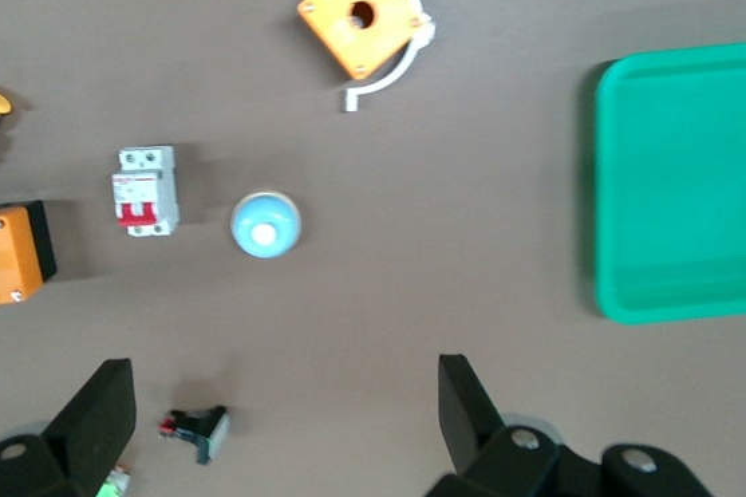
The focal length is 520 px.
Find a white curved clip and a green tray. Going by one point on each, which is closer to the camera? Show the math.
White curved clip: pixel (399, 71), depth: about 46.6 cm
Green tray: pixel (670, 256), depth: about 52.5 cm
Compare the depths: 46.6 < 52.5
Answer: white curved clip
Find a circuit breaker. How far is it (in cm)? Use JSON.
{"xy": [143, 185], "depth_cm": 43.0}
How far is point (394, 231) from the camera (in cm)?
51.3
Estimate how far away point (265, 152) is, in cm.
49.4
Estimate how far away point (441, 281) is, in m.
0.525
